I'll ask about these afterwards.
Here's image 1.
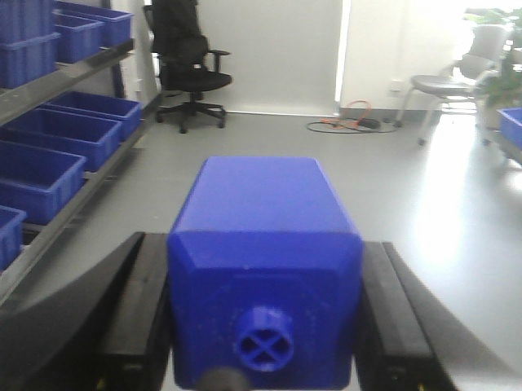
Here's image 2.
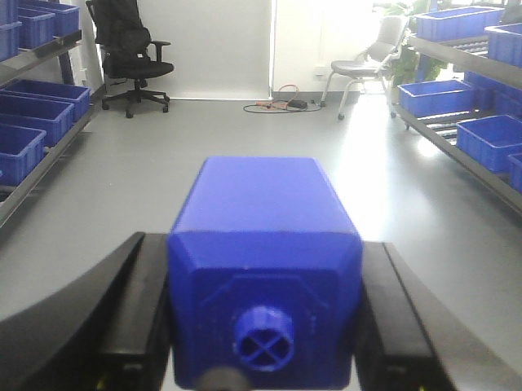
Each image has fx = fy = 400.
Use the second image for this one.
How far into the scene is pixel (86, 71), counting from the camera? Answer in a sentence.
It's roughly 343.8 centimetres from the lens.

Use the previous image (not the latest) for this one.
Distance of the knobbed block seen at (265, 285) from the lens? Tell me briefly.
Depth: 8.4 centimetres.

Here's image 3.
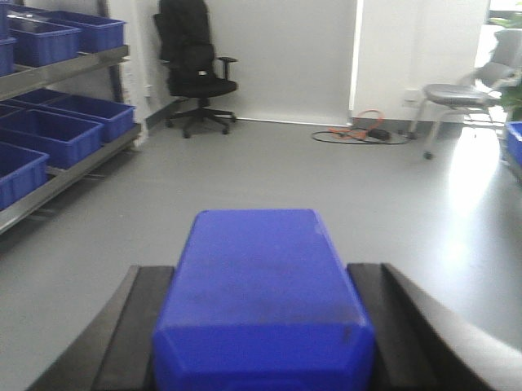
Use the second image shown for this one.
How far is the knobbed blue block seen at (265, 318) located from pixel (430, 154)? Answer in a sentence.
It comes to 298.4 centimetres.

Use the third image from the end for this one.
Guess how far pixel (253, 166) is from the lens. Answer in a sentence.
That's 12.9 centimetres.

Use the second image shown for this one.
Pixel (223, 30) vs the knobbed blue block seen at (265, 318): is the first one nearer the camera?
no

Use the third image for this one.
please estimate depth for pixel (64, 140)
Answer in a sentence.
The camera is 242.7 centimetres from pixel (64, 140).

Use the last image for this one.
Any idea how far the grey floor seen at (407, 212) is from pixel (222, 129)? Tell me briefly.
~183.6 centimetres

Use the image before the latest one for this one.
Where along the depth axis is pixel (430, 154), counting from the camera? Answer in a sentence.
The camera is 279.2 centimetres from pixel (430, 154).

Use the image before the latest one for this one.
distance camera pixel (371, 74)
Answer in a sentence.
Its depth is about 347.2 centimetres.

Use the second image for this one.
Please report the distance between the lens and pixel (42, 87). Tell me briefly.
269.2 centimetres.

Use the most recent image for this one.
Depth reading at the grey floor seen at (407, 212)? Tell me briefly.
Around 214.3 centimetres.

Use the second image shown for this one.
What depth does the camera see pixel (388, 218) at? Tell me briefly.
Roughly 207.0 centimetres from the viewpoint.

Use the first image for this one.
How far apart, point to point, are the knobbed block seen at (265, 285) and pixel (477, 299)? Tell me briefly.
175.9 centimetres or so.

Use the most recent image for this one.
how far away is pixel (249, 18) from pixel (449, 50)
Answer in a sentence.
They're about 158.0 centimetres apart.

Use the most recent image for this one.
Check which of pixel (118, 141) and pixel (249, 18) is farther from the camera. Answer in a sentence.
Pixel (249, 18) is farther.

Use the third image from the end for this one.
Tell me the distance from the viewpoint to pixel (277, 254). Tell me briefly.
Looks like 8.6 centimetres.

